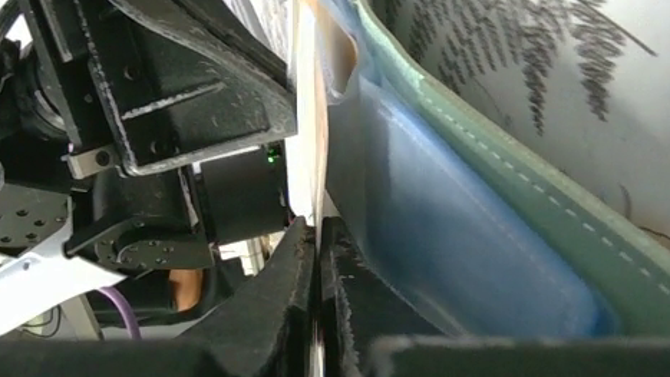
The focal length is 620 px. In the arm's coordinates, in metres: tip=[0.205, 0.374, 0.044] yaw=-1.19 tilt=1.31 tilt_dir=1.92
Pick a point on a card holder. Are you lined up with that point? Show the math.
Card holder: at (669, 304)
Going straight down, the gripper lands at: (387, 211)
Error right in the image ~ 0.056 m
Error up in the image ~ 0.045 m, ignoring height (the point only appears below the landing spot because of the viewpoint)
Image right, in the arm's axes = (cos(yaw), sin(yaw)) = (cos(-1.19), sin(-1.19)) = (0.372, -0.928)
Image up, in the arm's axes = (-sin(yaw), cos(yaw)) = (0.928, 0.372)
Move = error right * image right + error up * image up = 0.056 * (0.372, -0.928) + 0.045 * (0.928, 0.372) = (0.063, -0.035) m
Target = tip + move = (0.205, 0.374) + (0.063, -0.035) = (0.268, 0.339) m
Distance to move = sqrt(0.063**2 + (-0.035)**2) = 0.072 m
Lined up (within 0.02 m)? 0.072 >= 0.02, so no
